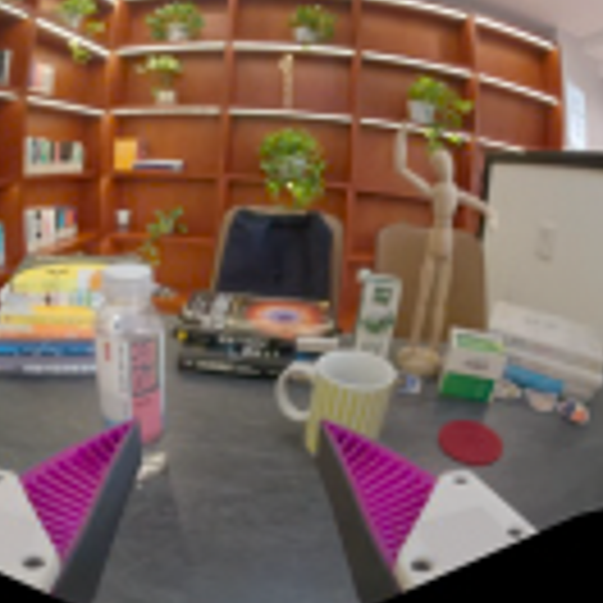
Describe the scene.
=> A gripper with two fingers reaches over a dark grey table holding a bottle, a striped mug, stacks of books, a round red disc and a wooden mannequin. Behind the table are chairs and a large wooden shelving unit with books and green potted plants. A pale panel with a dark edge stands on the right.
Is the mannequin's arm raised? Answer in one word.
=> Yes
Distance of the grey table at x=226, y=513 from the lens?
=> 0.302 m.
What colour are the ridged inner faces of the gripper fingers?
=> They are bright magenta-purple.
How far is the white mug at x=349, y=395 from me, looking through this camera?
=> About 0.358 m from the camera.
